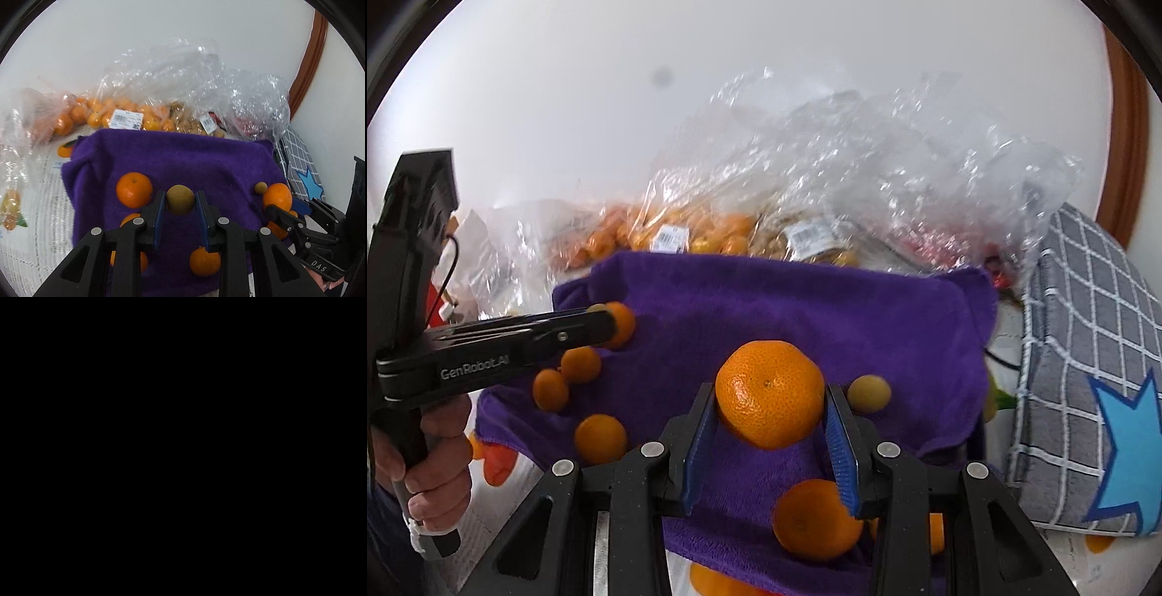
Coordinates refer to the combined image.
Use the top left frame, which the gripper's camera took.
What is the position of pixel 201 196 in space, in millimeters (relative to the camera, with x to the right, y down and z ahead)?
(16, 31, 108)

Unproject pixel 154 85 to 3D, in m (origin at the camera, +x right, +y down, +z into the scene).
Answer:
(-0.052, -0.145, 0.250)

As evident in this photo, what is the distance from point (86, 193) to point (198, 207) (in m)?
0.112

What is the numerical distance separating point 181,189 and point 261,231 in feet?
0.242

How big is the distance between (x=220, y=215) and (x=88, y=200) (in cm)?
12.5

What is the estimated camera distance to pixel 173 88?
0.266 metres

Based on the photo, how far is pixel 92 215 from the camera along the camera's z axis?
0.115 meters

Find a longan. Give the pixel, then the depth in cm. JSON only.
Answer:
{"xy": [180, 199], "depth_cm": 11.3}

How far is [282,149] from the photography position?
297 millimetres

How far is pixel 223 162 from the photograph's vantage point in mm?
244

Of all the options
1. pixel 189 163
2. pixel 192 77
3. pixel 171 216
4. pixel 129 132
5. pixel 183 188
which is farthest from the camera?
pixel 192 77

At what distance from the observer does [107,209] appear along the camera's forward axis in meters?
0.138

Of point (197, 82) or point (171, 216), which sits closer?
point (171, 216)

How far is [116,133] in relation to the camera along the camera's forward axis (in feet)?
0.597

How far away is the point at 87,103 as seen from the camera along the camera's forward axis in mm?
215

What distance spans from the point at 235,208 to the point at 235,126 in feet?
0.585

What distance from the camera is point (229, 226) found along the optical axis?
0.073 meters

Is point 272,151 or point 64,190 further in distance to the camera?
point 272,151
